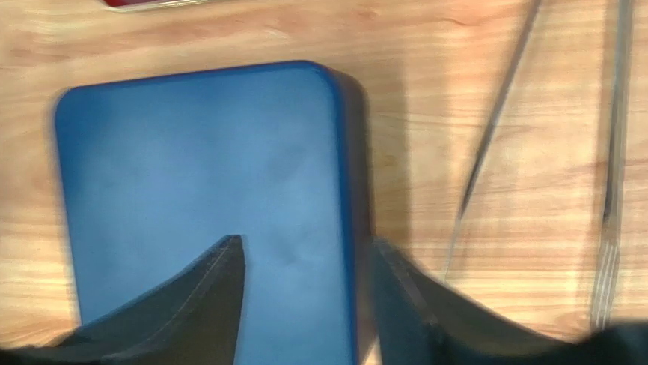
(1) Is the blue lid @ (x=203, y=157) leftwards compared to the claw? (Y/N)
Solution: Y.
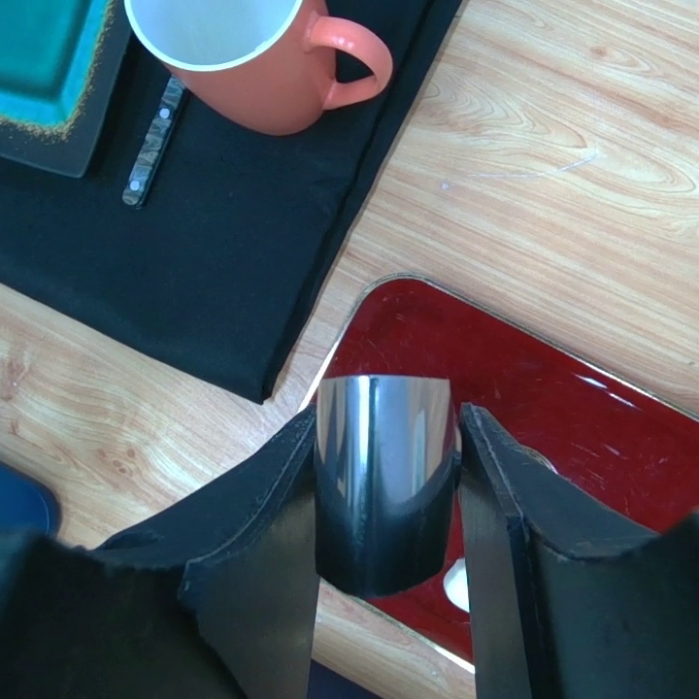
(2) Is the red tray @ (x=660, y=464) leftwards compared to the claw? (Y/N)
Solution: N.
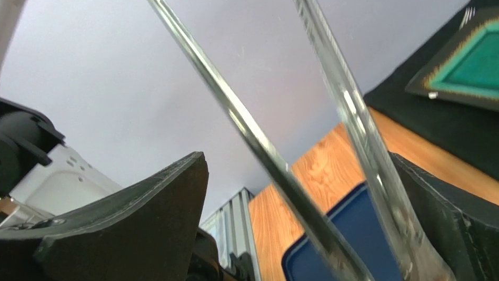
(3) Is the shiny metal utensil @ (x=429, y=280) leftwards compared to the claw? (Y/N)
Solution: N.
